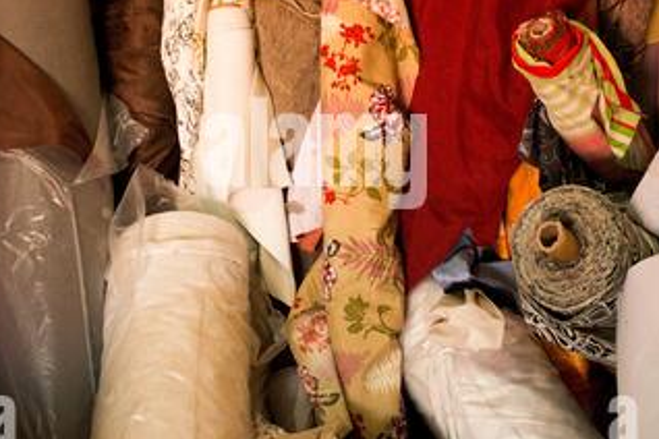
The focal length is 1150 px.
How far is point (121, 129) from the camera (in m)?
1.88
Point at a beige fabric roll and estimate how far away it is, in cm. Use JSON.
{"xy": [177, 348], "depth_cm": 154.5}
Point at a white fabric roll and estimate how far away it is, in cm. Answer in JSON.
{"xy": [245, 145], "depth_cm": 180.3}
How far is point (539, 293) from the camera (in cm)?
153.8
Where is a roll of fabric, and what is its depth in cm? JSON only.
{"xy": [27, 160], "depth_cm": 171.3}
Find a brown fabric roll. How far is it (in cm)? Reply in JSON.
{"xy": [141, 65], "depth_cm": 191.2}
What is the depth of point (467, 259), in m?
1.70
